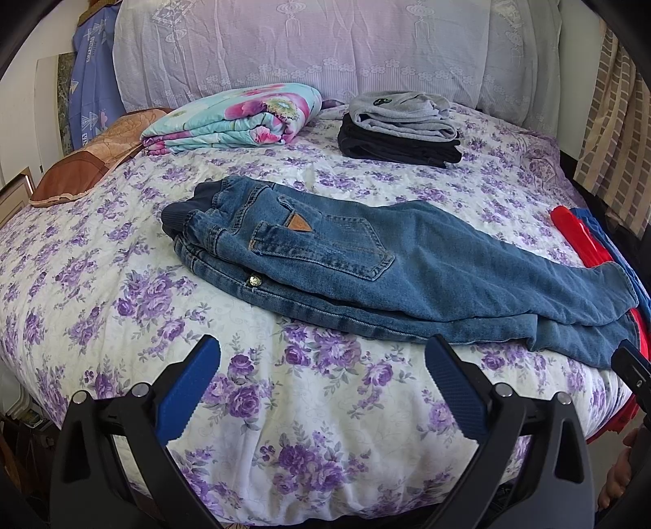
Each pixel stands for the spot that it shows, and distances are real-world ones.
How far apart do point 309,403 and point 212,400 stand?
63 millimetres

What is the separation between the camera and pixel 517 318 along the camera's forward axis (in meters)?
0.171

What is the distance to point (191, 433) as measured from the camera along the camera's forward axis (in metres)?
0.117

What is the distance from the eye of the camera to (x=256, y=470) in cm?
11.4

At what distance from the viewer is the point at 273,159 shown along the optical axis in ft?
1.395

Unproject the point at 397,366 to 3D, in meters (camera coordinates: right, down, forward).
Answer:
(0.055, 0.071, 0.166)

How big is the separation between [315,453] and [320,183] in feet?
1.165

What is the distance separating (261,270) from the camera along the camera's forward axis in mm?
184

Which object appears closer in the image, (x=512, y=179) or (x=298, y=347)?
(x=298, y=347)

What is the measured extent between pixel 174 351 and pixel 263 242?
4.30 inches

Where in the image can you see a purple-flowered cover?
(285, 407)

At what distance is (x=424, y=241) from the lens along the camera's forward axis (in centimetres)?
25.0

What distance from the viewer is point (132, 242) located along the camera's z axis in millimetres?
246

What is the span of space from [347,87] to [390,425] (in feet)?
3.174

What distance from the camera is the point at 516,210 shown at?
0.403 metres

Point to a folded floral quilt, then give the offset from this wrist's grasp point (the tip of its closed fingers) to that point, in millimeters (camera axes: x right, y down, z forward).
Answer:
(232, 118), offset (-209, -383, 349)

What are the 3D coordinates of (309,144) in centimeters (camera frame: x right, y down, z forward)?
(-3.1, -29.3, 54.2)

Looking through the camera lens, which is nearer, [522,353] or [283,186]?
[522,353]

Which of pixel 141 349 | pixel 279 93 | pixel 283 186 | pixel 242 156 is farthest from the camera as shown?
pixel 279 93

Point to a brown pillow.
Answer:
[81, 167]
